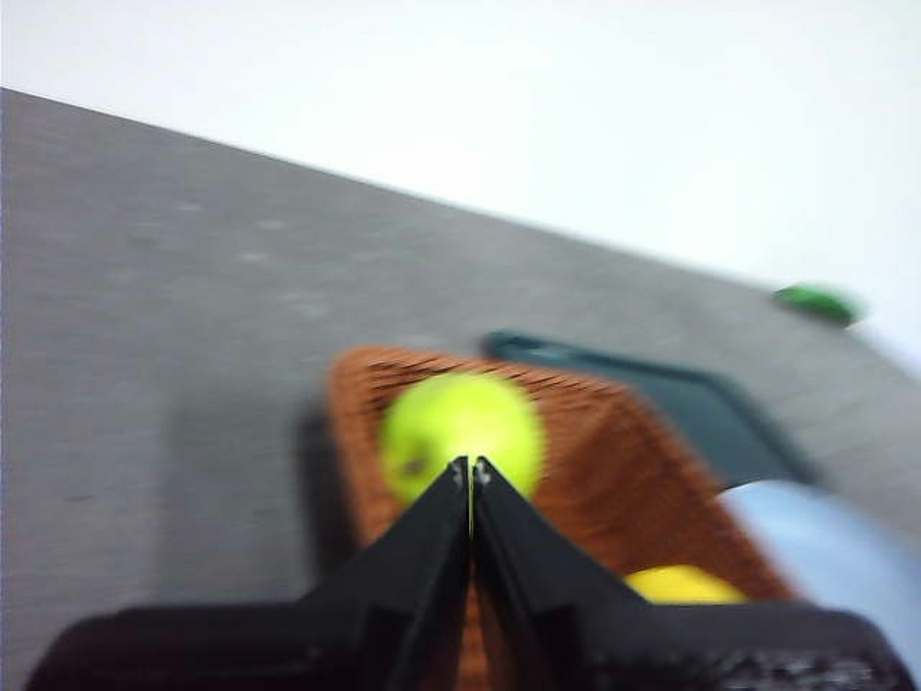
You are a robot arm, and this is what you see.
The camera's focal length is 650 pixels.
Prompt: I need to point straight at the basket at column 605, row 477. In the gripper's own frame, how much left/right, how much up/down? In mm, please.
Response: Right 76 mm and down 129 mm.

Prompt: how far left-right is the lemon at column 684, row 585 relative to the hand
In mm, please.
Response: Right 84 mm.

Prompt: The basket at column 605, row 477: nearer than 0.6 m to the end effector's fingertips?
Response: Yep.

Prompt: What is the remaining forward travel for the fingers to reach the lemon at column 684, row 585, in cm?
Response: 9.5 cm.

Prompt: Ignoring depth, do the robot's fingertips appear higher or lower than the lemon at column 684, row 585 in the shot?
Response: Higher.

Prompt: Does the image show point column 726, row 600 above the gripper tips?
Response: Nope.

